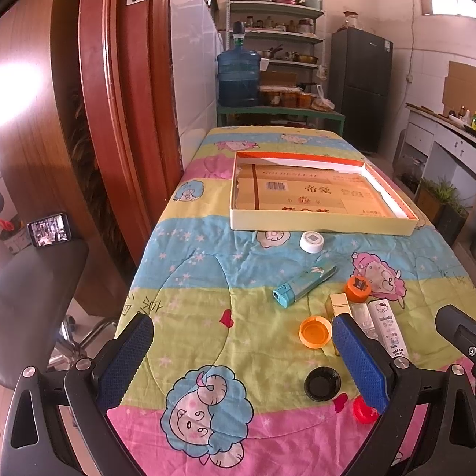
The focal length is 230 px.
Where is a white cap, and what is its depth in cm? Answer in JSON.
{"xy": [312, 242], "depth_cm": 27.1}
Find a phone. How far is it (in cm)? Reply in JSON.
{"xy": [50, 230], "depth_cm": 41.2}
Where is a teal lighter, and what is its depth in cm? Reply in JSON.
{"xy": [300, 285], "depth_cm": 22.7}
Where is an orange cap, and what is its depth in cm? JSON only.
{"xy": [316, 328], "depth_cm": 19.7}
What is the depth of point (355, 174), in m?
0.454
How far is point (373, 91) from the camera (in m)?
1.663
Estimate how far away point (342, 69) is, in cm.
157.3
